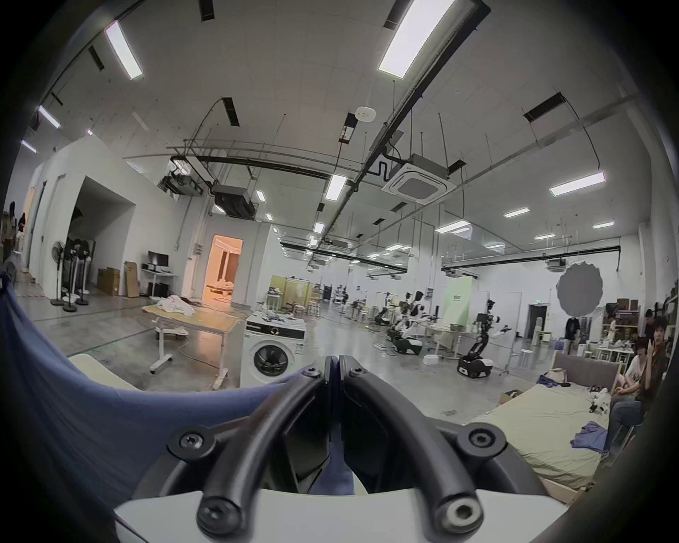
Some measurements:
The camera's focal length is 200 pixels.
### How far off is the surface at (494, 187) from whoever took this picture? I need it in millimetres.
roughly 5063 mm

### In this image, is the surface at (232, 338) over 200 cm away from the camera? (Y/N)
Y

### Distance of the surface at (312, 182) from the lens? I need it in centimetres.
roughly 754.2 cm

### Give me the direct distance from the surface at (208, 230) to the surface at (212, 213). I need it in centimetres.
roughly 66.4 cm

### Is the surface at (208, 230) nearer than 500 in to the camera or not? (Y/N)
Y

